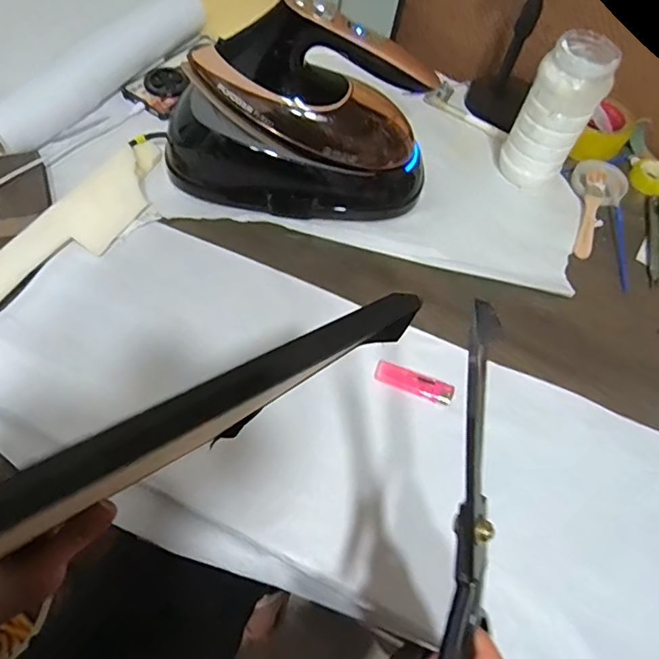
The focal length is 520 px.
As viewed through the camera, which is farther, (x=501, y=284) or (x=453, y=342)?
(x=501, y=284)

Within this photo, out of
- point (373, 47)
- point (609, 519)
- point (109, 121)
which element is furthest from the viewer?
point (109, 121)

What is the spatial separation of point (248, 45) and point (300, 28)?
6.2 cm

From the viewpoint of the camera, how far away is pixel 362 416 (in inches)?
19.62

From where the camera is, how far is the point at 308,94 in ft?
1.76

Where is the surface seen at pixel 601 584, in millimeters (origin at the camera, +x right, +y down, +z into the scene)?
(227, 214, 434)

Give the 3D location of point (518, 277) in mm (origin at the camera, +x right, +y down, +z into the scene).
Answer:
(220, -60, 602)

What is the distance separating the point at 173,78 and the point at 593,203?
0.57 metres

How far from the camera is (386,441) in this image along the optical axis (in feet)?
1.60

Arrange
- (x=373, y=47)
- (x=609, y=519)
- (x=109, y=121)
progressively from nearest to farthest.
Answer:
1. (x=609, y=519)
2. (x=373, y=47)
3. (x=109, y=121)

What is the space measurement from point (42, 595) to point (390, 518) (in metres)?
0.27

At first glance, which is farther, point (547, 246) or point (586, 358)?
point (547, 246)

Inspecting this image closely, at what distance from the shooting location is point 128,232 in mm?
571

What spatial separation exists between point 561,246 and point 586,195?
9.1cm

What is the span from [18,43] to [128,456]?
76.4 centimetres

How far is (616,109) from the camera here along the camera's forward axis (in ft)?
2.34

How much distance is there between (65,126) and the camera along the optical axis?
0.64m

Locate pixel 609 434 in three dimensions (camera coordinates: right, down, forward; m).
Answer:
(0.273, 0.103, 0.506)

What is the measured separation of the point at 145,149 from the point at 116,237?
129 millimetres

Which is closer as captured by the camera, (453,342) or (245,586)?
(245,586)

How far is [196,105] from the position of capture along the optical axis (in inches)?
21.92

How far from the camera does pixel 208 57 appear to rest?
1.710 feet

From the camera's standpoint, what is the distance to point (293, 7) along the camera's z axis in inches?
18.96
